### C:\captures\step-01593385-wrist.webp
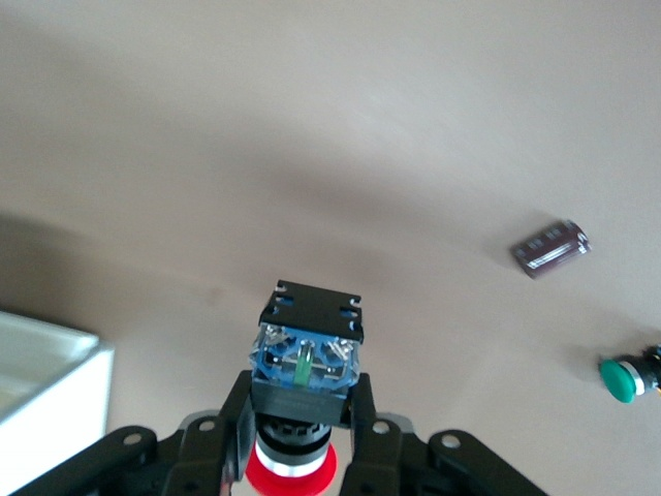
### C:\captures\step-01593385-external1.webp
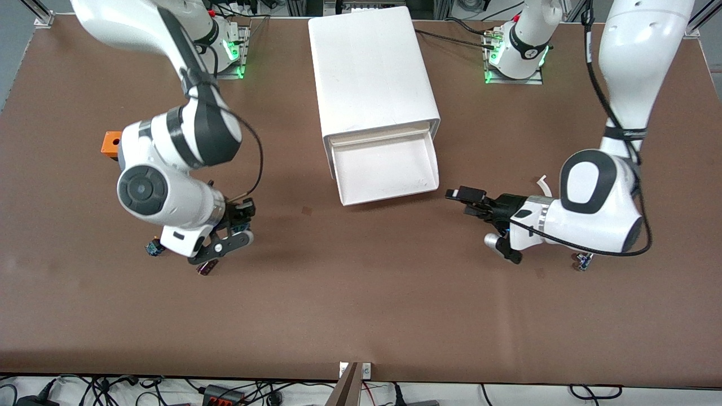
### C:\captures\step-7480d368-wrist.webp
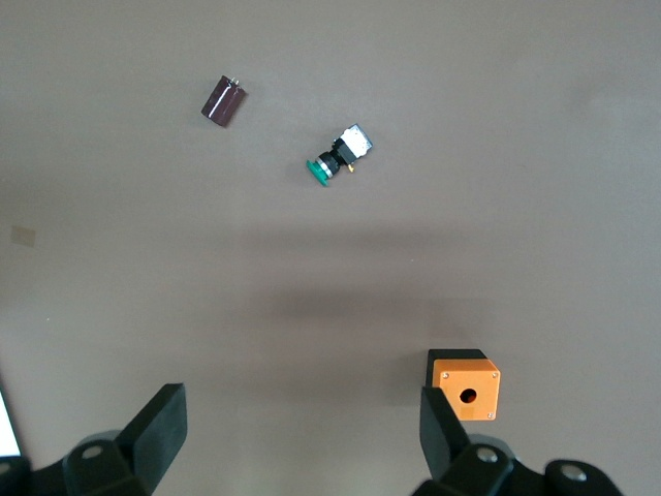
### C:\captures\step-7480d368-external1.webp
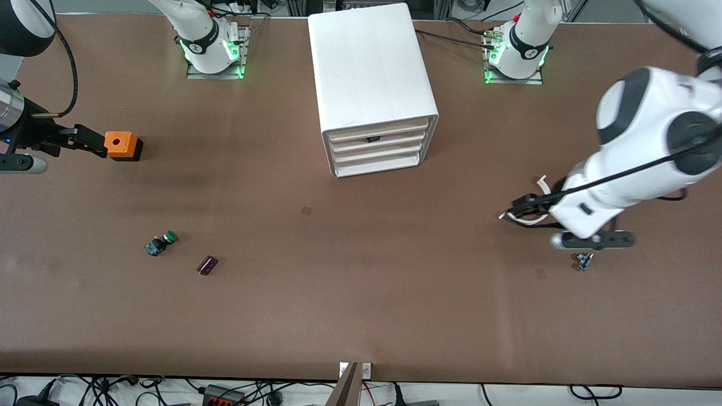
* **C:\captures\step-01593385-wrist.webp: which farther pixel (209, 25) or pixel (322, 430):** pixel (209, 25)
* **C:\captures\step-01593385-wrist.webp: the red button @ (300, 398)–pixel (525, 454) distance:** 0.377 metres
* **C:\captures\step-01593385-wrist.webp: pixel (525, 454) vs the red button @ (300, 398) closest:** the red button @ (300, 398)
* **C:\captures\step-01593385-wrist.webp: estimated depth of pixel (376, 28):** 0.320 metres
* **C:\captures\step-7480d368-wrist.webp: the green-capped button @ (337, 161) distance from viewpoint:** 0.487 metres
